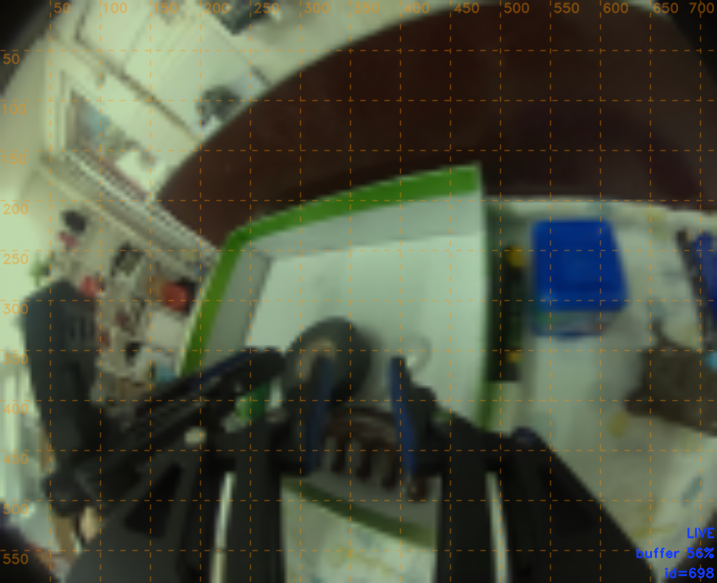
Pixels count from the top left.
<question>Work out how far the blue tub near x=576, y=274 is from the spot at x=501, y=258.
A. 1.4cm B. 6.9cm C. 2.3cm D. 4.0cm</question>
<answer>B. 6.9cm</answer>
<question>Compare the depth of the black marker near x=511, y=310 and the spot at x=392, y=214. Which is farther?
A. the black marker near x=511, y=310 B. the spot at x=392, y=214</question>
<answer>B. the spot at x=392, y=214</answer>
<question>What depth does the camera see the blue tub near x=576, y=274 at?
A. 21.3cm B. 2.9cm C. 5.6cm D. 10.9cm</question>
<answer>D. 10.9cm</answer>
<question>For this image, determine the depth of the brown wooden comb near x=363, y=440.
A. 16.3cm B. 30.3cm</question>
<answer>A. 16.3cm</answer>
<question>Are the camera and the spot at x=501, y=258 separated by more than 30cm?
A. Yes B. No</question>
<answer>B. No</answer>
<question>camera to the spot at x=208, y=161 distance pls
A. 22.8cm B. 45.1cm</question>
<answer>A. 22.8cm</answer>
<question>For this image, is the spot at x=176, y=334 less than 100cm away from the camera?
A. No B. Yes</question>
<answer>A. No</answer>
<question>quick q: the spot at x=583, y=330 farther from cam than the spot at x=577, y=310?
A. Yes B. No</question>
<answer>A. Yes</answer>
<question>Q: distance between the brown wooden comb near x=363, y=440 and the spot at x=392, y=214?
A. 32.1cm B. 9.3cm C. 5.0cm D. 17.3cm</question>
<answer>D. 17.3cm</answer>
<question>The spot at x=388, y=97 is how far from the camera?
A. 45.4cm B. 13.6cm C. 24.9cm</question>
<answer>B. 13.6cm</answer>
